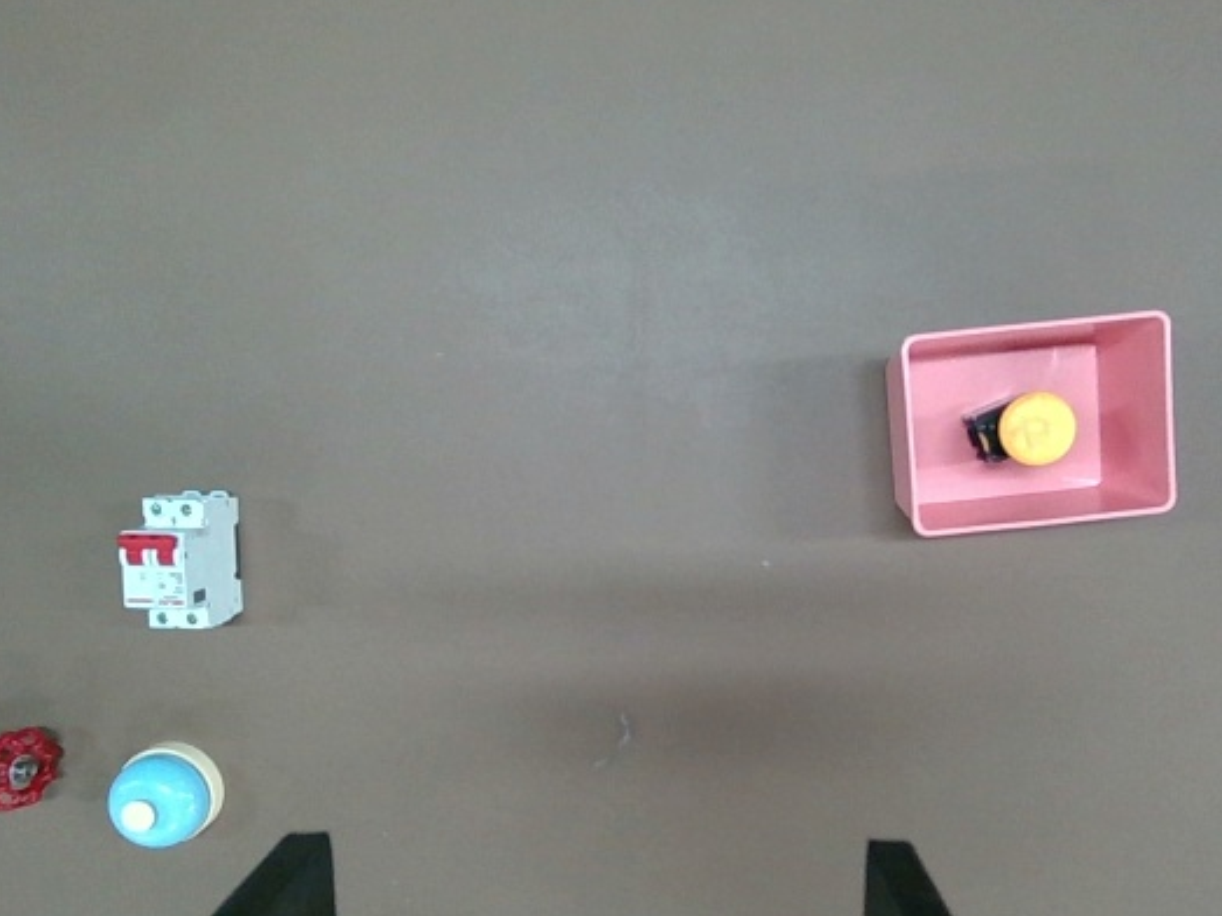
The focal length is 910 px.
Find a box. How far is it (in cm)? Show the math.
Pixel: (1036, 512)
Endpoints: (905, 438), (1172, 411)
Apparent span = sqrt((1172 - 905)^2 + (438 - 411)^2) = 268 px
True span: about 14.5 cm
Depth = focal length * true span / apparent span = 910 * 14.5 / 268 = 49.2 cm
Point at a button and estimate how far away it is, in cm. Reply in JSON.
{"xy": [1040, 431], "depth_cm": 47.3}
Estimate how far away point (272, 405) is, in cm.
55.2
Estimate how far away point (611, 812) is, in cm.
58.7
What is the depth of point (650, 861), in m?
0.591
